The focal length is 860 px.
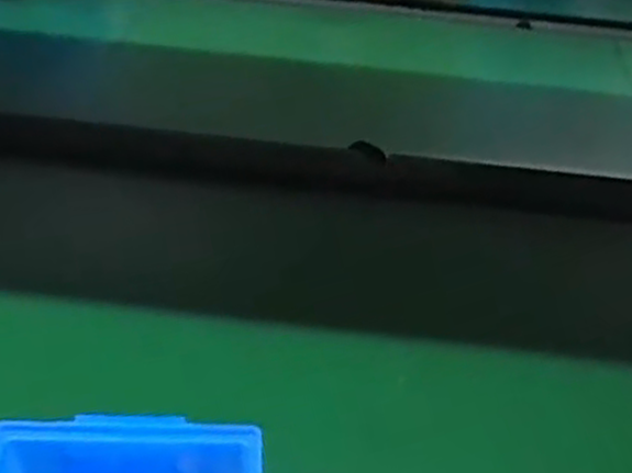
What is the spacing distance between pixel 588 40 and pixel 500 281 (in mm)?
320

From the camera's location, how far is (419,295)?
82.5cm

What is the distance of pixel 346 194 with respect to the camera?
822mm

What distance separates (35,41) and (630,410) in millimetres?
734

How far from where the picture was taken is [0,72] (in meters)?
1.001

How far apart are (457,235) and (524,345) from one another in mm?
118

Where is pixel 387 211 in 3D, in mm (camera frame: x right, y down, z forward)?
(68, -23, 815)

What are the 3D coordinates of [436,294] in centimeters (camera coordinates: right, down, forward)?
(11.5, 5.6, 81.7)

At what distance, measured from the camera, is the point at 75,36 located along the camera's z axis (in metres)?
0.930

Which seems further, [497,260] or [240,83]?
[240,83]

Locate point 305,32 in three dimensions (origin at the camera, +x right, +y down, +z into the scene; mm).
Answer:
(-10, -206, 890)

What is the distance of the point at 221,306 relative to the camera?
87.8 cm

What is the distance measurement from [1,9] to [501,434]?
0.737m

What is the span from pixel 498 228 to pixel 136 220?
1.146ft

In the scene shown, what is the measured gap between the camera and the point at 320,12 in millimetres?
925

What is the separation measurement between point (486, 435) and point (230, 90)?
1.621 feet

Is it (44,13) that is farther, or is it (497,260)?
(44,13)

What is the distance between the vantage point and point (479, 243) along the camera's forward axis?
78.3 centimetres

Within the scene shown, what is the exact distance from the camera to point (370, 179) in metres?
0.810

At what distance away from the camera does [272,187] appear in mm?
837
